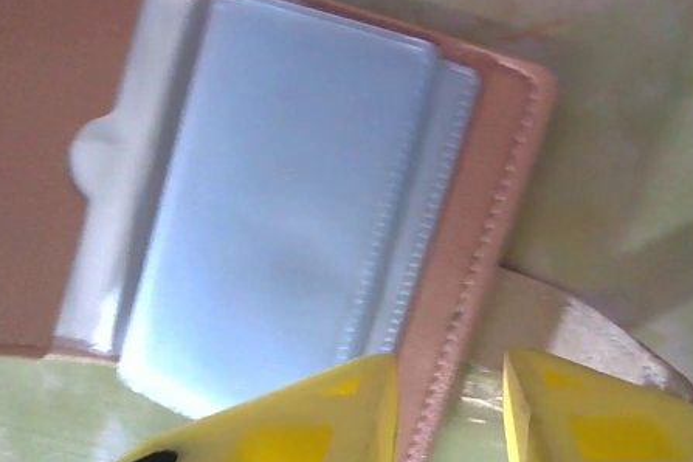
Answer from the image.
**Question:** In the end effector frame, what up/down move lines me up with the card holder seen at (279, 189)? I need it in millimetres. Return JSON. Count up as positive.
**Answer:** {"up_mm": 9}

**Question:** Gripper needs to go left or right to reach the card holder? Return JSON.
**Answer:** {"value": "left"}

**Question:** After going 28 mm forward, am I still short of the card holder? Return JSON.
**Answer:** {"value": true}

